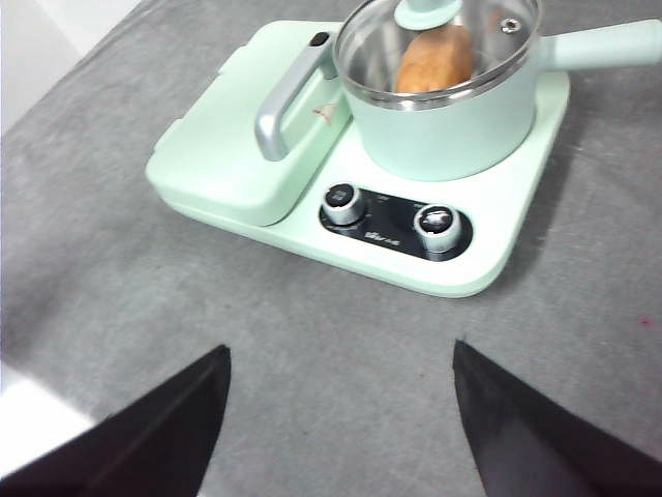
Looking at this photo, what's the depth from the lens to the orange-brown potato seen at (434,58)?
35.1 cm, roughly.
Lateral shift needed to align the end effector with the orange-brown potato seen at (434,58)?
Around 7.1 cm to the right.
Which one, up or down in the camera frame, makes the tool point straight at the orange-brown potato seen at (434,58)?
Shift up, then it points at the orange-brown potato seen at (434,58).
